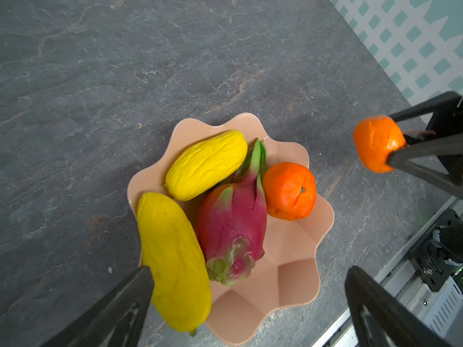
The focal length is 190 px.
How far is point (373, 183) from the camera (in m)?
0.41
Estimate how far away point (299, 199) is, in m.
0.23
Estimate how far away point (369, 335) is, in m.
0.08
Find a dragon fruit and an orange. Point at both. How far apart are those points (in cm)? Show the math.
Dragon fruit: at (230, 229), depth ≈ 19.6 cm
Orange: at (288, 181), depth ≈ 23.5 cm
Difference in the image plane ≈ 7.9 cm
Depth difference = 23.5 - 19.6 = 3.9 cm
Straight-line distance = √(difference in the image plane² + depth difference²) = √(7.9² + 3.9²) = 8.8 cm
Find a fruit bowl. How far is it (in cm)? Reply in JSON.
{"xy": [282, 283], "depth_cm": 23.9}
